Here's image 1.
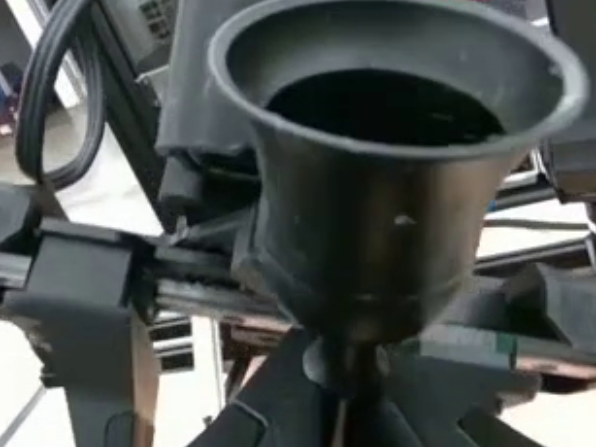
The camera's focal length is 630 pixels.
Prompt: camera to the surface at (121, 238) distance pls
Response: 14.0 centimetres

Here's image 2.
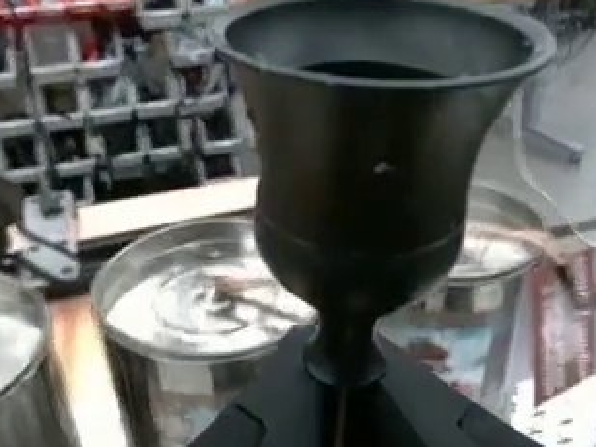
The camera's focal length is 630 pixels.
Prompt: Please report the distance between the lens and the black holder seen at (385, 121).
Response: 6.8 centimetres

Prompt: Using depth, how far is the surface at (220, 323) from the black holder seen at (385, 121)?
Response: 13.0 centimetres

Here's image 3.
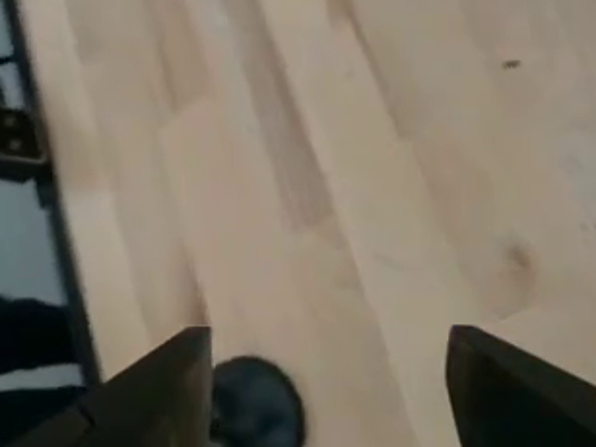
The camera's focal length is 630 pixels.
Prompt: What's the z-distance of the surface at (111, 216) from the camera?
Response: 40.4 centimetres

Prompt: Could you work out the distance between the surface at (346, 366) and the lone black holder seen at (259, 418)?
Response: 5.3 centimetres

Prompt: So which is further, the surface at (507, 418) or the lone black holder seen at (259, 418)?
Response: the lone black holder seen at (259, 418)

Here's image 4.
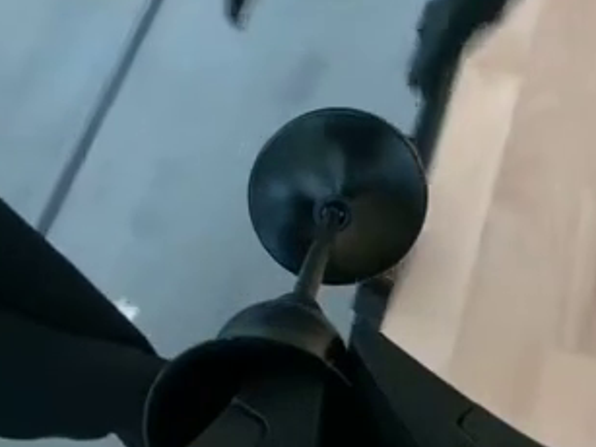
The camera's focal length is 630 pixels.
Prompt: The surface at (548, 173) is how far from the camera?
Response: 37.9 centimetres

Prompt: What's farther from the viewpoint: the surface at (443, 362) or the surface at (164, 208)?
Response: the surface at (164, 208)

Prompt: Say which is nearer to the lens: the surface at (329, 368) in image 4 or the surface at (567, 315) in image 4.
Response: the surface at (329, 368) in image 4

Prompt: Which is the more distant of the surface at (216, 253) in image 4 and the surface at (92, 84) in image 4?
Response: the surface at (92, 84) in image 4

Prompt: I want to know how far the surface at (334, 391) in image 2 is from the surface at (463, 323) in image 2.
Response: 13.2 centimetres

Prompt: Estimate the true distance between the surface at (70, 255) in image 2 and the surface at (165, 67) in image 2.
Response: 170.2 centimetres

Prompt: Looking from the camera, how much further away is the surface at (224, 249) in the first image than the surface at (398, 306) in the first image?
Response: 6.8 centimetres

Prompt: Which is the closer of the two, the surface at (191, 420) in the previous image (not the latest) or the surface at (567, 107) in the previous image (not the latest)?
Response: the surface at (191, 420) in the previous image (not the latest)

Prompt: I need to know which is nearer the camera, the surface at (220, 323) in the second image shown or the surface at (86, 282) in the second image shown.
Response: the surface at (220, 323) in the second image shown

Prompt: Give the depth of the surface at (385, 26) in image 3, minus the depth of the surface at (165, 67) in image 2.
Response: -184.9 centimetres

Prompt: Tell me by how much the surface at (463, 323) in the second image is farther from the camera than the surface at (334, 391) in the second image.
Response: 12.2 centimetres

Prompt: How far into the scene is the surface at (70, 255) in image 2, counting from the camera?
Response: 58.6 centimetres

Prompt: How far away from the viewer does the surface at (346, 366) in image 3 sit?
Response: 31.2 centimetres

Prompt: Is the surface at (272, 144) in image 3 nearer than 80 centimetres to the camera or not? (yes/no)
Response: yes

